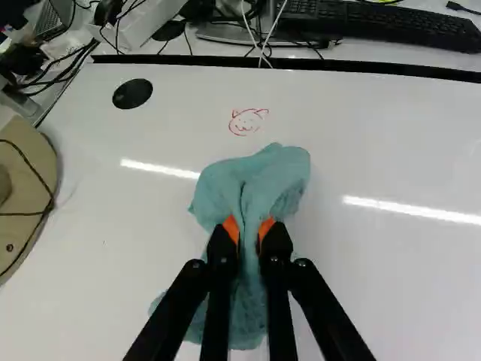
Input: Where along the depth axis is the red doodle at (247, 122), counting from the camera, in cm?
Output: roughly 33.0 cm
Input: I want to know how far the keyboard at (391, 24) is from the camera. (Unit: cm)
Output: roughly 35.7 cm
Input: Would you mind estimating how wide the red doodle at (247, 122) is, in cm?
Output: roughly 6.3 cm
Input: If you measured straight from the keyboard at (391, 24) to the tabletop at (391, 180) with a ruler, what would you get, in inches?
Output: roughly 13.8 in
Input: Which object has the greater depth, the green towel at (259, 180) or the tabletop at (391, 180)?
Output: the tabletop
